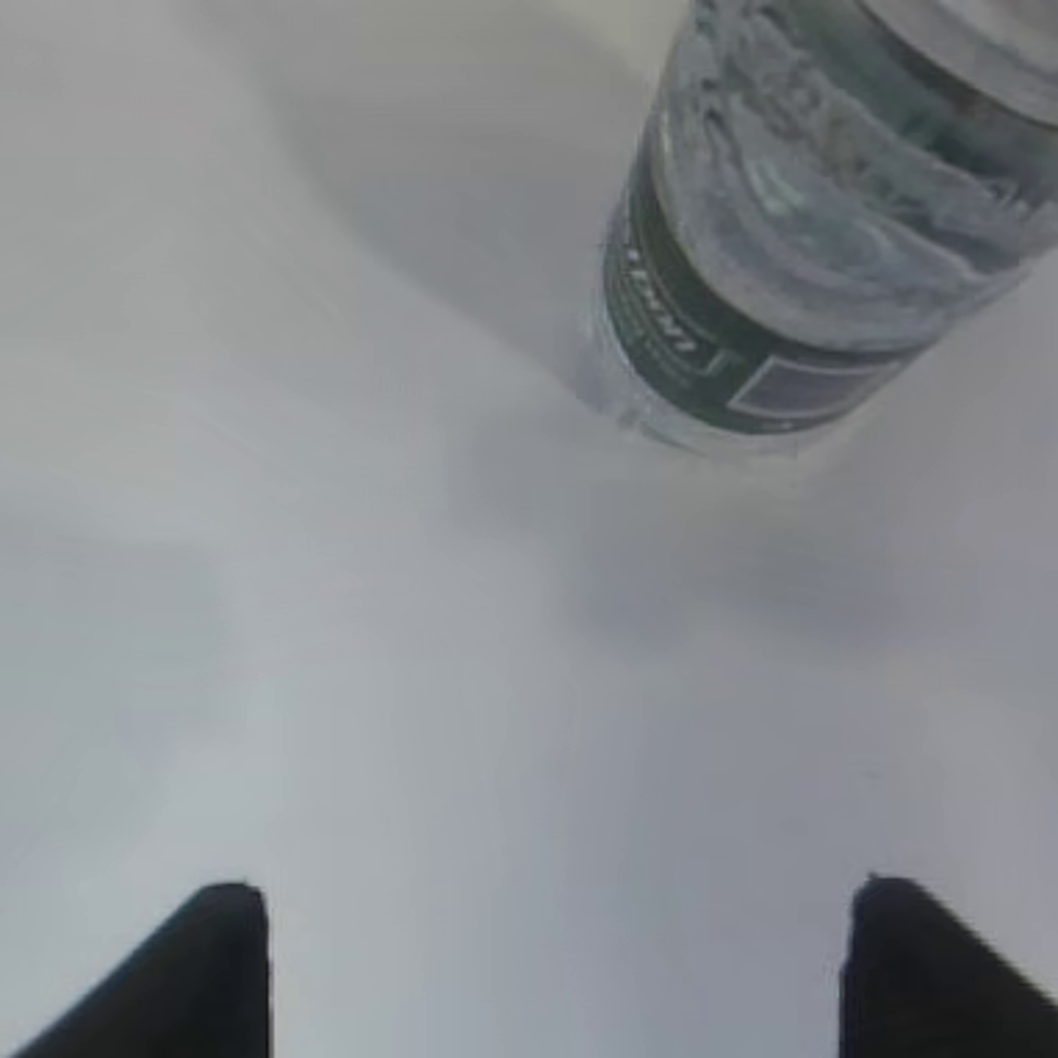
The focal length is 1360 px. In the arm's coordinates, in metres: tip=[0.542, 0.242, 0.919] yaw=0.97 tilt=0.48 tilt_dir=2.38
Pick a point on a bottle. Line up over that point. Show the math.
Bottle: at (854, 173)
Where the gripper would land: (485, 860)
Error right in the picture ~ 0.036 m
Error up in the picture ~ 0.086 m
Picture right, in the arm's axes = (cos(yaw), sin(yaw)) = (cos(0.97), sin(0.97)) = (0.565, 0.825)
Picture up, in the arm's axes = (-sin(yaw), cos(yaw)) = (-0.825, 0.565)
Move = error right * picture right + error up * picture up = 0.036 * (0.565, 0.825) + 0.086 * (-0.825, 0.565) = (-0.051, 0.078) m
New position = tip + move = (0.542, 0.242) + (-0.051, 0.078) = (0.491, 0.320) m
Length of the move = sqrt((-0.051)**2 + 0.078**2) = 0.093 m
Lined up already (within 0.02 m)? 0.093 >= 0.02, so no
